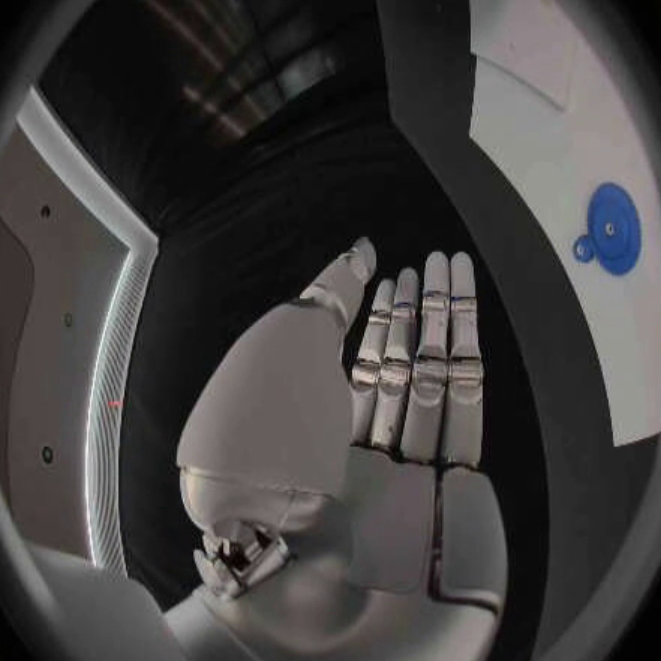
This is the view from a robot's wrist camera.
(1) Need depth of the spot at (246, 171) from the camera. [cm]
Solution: 105.6 centimeters
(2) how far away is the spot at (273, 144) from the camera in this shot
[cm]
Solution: 102.4 centimeters
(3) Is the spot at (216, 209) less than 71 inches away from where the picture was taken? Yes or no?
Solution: Yes
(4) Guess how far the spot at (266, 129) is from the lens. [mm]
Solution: 979 millimeters
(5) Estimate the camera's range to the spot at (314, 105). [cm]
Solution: 91.8 centimeters
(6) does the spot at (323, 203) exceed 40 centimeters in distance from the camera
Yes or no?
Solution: Yes
